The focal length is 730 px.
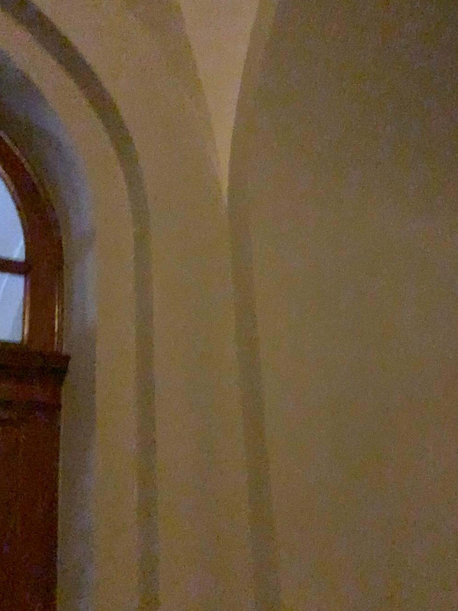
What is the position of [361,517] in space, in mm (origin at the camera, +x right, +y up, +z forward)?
(452, -724, 2474)

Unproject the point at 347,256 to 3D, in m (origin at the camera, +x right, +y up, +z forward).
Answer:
(0.47, 0.20, 2.90)

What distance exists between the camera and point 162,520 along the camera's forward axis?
231cm

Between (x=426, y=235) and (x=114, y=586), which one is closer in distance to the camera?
(x=114, y=586)

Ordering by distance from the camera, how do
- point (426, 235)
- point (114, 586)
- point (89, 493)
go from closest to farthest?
1. point (114, 586)
2. point (89, 493)
3. point (426, 235)

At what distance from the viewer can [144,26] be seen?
294 cm

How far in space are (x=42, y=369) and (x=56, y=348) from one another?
92mm

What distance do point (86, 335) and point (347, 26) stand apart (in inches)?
62.8

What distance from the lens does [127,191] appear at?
2.83m

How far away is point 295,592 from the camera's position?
7.51 ft

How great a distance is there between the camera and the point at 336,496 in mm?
2472

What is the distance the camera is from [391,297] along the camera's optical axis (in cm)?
291

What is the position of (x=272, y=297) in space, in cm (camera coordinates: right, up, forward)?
(16, 3, 269)

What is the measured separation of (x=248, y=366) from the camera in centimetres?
263

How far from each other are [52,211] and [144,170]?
0.44 meters

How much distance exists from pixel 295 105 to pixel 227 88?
291 mm

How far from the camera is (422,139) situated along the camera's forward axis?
3157 millimetres

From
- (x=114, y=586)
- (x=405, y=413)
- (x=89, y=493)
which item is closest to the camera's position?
(x=114, y=586)

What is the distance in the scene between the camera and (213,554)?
2381 millimetres

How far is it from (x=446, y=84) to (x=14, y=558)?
2.55 meters

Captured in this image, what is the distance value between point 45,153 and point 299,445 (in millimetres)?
1543

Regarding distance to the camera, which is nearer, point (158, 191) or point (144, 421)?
point (144, 421)

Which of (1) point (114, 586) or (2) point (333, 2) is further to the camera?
(2) point (333, 2)
